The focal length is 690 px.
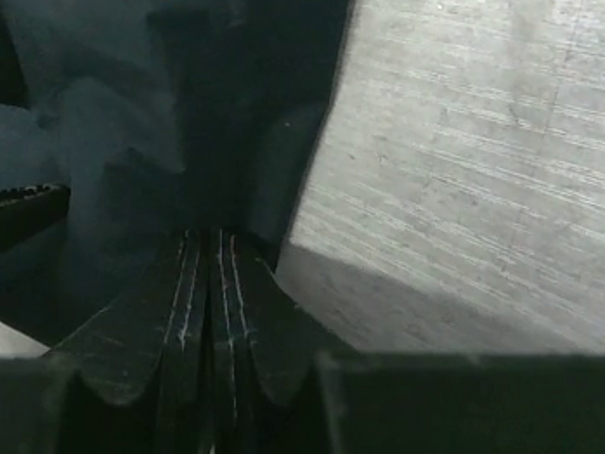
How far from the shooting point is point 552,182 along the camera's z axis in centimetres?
11.2

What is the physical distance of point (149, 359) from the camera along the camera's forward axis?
0.077 metres

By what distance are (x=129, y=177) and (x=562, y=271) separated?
86 mm

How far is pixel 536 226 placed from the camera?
0.379 ft

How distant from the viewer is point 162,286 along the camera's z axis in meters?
0.104

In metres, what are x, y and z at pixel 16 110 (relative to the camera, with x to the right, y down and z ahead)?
(-0.078, -0.032, 0.177)

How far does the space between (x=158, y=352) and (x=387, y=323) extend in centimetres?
6.5

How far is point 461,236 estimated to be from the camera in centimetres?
12.3

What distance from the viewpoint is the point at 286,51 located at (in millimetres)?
126

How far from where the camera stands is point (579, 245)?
11.2cm

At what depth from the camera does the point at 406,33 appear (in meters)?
0.121

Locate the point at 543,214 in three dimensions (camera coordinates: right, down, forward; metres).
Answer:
(0.038, -0.002, 0.114)

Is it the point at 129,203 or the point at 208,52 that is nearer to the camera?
the point at 208,52

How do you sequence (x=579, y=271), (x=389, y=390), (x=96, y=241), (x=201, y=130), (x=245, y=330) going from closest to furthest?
(x=389, y=390)
(x=245, y=330)
(x=579, y=271)
(x=201, y=130)
(x=96, y=241)

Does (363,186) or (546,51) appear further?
(363,186)

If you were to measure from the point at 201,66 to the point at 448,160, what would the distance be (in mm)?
48

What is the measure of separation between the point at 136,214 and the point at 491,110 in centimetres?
7.8

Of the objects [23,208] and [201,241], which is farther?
[23,208]

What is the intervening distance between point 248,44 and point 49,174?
7.9 centimetres

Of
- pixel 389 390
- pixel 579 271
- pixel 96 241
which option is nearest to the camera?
pixel 389 390

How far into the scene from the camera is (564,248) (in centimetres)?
11.4

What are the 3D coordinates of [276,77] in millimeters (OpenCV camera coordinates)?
(-5, -29, 129)

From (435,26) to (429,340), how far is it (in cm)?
5.6
